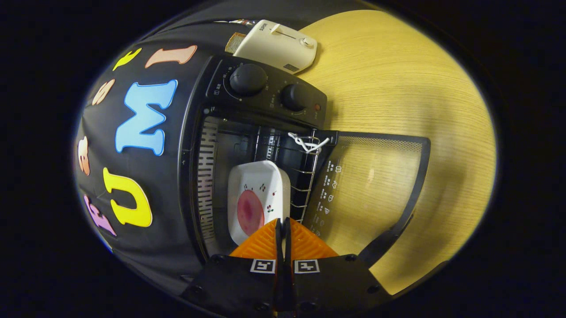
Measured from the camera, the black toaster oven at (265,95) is 0.138 m away.
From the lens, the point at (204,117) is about 0.116 m away.
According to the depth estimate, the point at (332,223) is 0.183 m from the camera.
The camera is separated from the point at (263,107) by 0.141 m.
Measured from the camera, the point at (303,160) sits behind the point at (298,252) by 0.100 m.
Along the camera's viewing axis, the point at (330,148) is 0.166 m out.
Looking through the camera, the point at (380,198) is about 0.135 m away.
